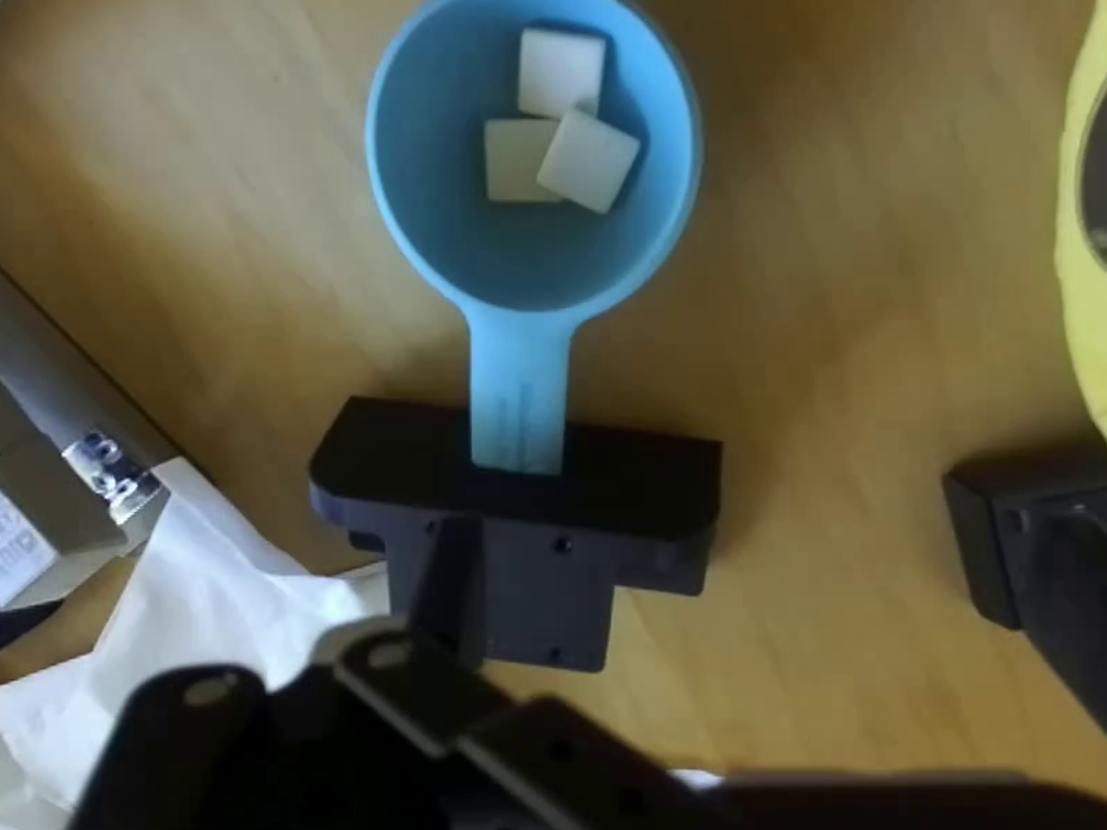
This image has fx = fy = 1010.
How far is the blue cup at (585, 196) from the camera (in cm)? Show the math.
True span ~ 6.4 cm
Endpoints: (411, 262), (701, 154)
Span in pixels = sqrt((701 - 411)**2 + (262 - 154)**2) = 309 px
Distance = focal length * true span / span in pixels = 1010 * 6.4 / 309 = 20.9 cm
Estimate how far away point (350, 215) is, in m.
0.258
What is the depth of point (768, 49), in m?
0.226
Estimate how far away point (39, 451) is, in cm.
26.2
